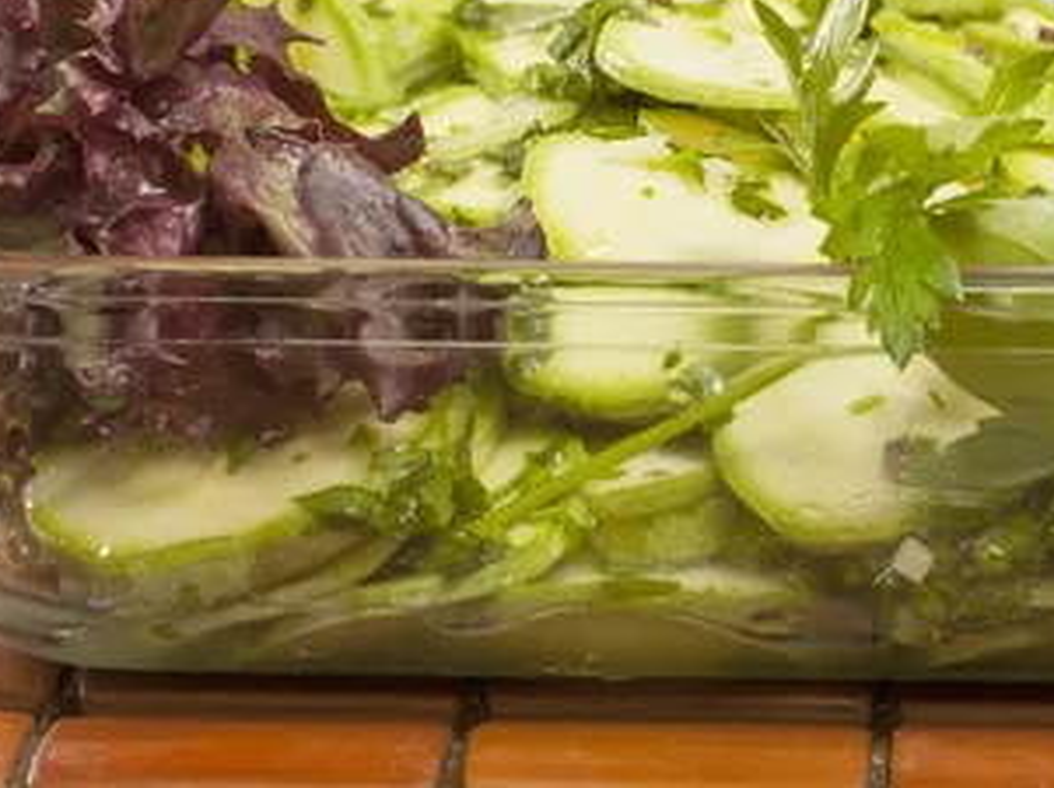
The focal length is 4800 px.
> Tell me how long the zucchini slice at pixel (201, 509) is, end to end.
I make the zucchini slice at pixel (201, 509) about 5 cm.
